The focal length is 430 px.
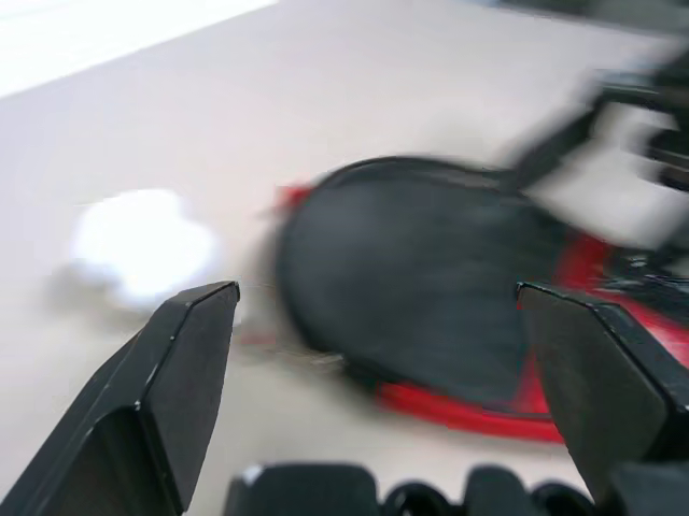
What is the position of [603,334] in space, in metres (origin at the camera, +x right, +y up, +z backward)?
(0.044, -0.013, -0.071)

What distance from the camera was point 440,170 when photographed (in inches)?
11.77

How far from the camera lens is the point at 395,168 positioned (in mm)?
299

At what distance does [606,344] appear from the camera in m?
0.071

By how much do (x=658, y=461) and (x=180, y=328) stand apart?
7.6 cm

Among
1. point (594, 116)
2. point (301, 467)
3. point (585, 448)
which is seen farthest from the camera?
point (594, 116)

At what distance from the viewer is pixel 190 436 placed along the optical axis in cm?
7.1

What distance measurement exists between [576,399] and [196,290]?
7.8 centimetres

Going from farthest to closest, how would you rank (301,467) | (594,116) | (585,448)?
(594,116)
(585,448)
(301,467)

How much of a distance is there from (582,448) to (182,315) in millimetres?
75

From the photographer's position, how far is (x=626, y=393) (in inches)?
2.59

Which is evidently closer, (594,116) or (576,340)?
(576,340)

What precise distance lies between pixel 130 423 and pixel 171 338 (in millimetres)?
14

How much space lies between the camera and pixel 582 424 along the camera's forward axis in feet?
0.250

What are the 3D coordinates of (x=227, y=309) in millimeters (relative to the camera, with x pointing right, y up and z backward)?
(-27, -11, -97)

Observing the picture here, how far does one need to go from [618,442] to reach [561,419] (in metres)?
0.017

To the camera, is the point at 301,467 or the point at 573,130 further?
the point at 573,130

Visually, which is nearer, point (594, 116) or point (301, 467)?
point (301, 467)

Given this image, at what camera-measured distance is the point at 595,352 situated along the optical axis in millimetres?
73

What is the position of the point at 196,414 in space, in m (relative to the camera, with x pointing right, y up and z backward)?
(-0.026, -0.027, -0.075)

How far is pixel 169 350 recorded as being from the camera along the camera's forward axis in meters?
0.066

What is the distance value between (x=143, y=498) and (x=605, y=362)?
0.076m

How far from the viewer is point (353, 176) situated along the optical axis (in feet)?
0.947
